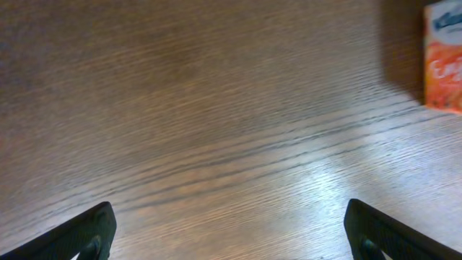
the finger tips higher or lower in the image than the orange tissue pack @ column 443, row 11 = lower
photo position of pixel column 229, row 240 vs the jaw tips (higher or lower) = lower
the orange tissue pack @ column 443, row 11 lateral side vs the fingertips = right
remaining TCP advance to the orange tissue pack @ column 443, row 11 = 0.102 meters
